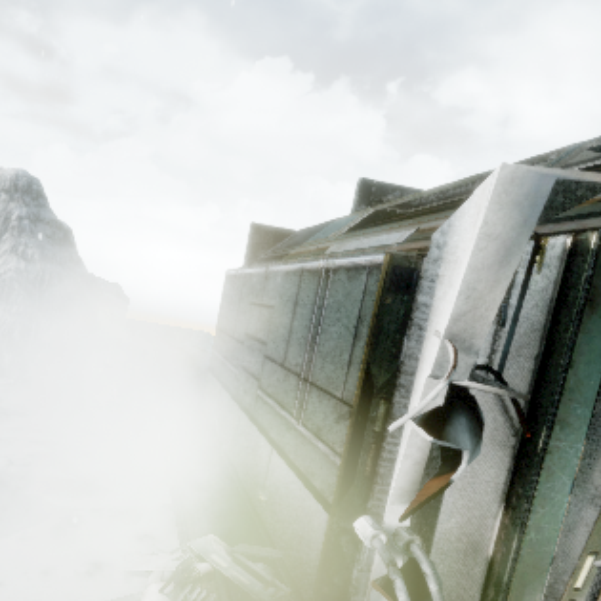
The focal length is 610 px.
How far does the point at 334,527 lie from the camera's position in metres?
4.27

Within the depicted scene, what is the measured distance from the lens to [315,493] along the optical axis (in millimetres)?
4595

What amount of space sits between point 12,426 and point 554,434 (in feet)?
25.9

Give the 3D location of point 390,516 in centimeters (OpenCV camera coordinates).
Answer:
(38, 94, 265)

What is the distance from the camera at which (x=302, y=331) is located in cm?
579

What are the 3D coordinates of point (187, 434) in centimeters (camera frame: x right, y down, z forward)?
(-177, 212, 929)

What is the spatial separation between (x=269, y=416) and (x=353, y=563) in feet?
7.28

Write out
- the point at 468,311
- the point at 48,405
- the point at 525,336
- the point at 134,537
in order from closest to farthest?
the point at 468,311, the point at 525,336, the point at 134,537, the point at 48,405

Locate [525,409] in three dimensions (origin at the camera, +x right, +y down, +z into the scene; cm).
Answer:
(94, 48, 278)

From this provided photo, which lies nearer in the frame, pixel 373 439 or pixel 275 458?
pixel 373 439

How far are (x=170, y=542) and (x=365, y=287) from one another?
10.2ft

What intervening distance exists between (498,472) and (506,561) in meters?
0.39

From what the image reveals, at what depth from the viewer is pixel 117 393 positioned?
41.5 feet

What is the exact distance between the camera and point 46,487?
6.32 m

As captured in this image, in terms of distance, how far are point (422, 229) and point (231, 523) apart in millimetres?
3273

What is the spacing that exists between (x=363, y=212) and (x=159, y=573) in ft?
17.2

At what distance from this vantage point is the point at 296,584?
180 inches

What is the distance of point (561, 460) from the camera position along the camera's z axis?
2.60 metres

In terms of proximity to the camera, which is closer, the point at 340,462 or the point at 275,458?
the point at 340,462

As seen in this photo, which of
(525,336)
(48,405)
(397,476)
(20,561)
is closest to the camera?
(397,476)

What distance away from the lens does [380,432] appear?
4.33 m

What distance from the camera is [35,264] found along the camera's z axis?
546 inches

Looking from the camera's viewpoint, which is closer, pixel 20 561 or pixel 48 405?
pixel 20 561
